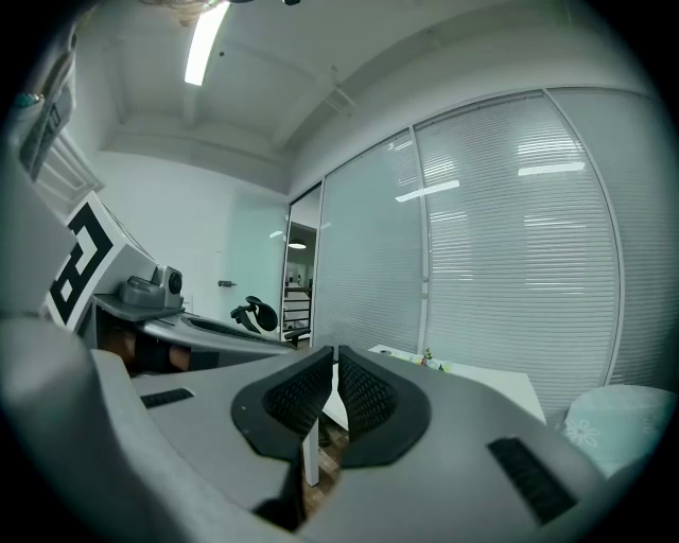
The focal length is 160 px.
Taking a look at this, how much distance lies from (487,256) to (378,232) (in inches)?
28.83

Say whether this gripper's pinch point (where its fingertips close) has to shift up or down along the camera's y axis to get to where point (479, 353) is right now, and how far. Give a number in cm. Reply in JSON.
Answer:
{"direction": "down", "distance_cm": 38.7}

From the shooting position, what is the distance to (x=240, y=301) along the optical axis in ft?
6.471

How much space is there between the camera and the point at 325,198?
68.43 inches

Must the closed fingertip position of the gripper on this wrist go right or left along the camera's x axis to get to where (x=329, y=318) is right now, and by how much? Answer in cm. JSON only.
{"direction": "left", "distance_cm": 9.4}

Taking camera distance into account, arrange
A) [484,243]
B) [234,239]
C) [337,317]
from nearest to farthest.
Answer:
[484,243]
[337,317]
[234,239]

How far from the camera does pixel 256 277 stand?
7.015 ft

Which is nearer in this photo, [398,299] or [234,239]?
[398,299]

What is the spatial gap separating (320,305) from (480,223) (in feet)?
4.724

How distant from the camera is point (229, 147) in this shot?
1867 millimetres

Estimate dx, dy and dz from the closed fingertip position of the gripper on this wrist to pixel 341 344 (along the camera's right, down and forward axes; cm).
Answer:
(1.5, 59.9, 121.7)

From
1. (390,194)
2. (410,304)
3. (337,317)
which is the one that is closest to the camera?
(410,304)

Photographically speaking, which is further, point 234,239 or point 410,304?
point 234,239

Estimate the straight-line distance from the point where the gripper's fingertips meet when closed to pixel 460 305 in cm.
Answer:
92.3

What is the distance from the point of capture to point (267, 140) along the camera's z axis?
227.3 cm

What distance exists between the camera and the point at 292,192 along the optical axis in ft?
7.937

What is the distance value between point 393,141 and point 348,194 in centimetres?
62.6

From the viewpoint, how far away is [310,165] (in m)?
2.094

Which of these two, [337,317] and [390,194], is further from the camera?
[337,317]

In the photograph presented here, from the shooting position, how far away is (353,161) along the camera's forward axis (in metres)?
1.455

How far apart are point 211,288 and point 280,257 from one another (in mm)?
1077

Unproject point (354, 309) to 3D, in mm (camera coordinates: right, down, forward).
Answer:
(118, 321, 1266)

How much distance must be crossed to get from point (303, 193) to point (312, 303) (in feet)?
5.110

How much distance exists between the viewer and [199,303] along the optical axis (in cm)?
163.3

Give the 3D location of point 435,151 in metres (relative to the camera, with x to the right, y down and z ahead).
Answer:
(0.664, -0.825, 0.874)

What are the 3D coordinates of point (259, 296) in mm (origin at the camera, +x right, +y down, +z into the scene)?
(-1159, 391, 2152)

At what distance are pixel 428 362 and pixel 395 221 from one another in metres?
0.942
